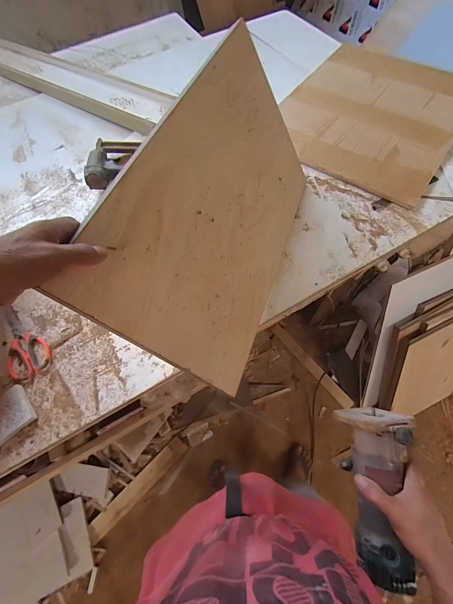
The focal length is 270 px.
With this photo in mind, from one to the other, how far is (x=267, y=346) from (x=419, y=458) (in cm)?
77.8

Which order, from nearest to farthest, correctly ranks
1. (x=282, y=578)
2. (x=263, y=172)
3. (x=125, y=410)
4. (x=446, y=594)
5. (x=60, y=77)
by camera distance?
(x=282, y=578) < (x=446, y=594) < (x=263, y=172) < (x=125, y=410) < (x=60, y=77)

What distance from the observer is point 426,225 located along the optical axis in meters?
0.656

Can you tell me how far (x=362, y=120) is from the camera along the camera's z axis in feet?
2.650

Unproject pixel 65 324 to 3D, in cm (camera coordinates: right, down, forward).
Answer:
(-36.3, 5.1, 59.8)

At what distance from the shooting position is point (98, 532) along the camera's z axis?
102.3cm

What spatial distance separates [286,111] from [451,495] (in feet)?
5.207

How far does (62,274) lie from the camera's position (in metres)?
0.260

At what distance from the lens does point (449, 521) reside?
41.24 inches

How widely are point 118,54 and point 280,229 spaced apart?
117.7 centimetres

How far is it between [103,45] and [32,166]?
768 mm

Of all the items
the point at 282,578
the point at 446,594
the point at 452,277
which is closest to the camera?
the point at 282,578

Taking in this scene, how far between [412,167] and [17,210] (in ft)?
3.584

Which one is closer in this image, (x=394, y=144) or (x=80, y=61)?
(x=394, y=144)

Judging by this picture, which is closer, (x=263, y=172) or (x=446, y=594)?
(x=446, y=594)

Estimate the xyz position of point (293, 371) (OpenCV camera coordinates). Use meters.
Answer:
(0.323, 0.332, 1.274)

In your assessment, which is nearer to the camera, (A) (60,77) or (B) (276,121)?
(B) (276,121)

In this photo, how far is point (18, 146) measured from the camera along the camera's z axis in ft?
2.869

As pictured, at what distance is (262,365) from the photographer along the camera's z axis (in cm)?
127.4

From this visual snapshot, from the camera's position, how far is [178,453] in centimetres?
115.1

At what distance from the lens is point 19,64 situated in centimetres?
107.2

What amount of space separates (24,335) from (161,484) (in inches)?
35.06

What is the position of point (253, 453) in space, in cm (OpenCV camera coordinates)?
(11.4, 65.1, 114.0)
